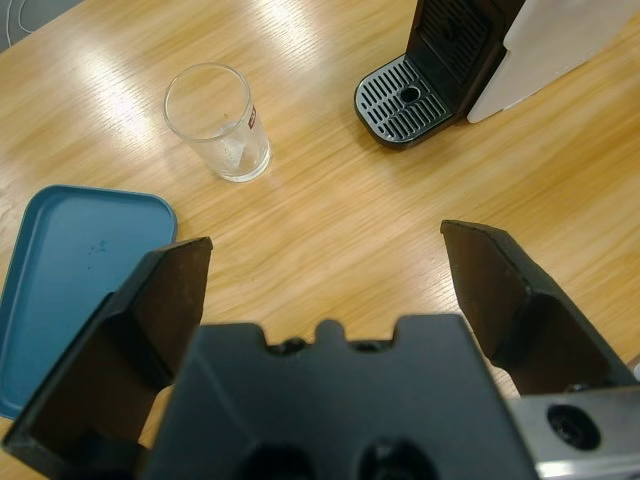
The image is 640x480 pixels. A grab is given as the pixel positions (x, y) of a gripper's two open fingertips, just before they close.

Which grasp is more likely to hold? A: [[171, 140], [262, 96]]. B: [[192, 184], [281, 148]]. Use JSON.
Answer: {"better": "A", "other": "slips"}

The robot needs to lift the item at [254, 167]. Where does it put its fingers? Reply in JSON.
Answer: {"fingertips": [[173, 144], [259, 92]]}

